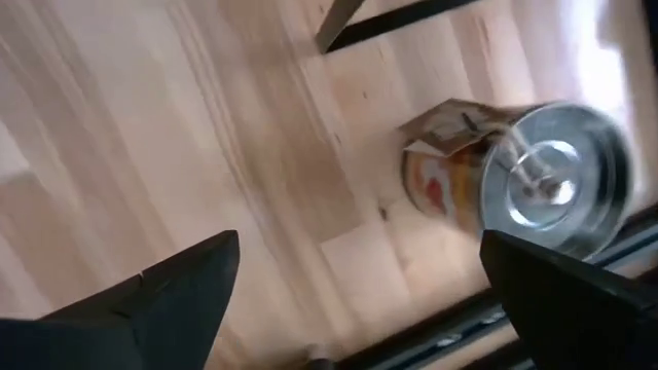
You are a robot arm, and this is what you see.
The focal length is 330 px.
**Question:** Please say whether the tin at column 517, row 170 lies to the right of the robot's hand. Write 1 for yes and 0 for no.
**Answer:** 1

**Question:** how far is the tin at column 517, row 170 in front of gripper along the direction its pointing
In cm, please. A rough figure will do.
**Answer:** 4 centimeters from the fingertips.

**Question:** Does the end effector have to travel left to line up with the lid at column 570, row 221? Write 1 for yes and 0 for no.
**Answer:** 0

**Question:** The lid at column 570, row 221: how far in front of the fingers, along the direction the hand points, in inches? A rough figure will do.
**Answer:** I'd say 2 inches.

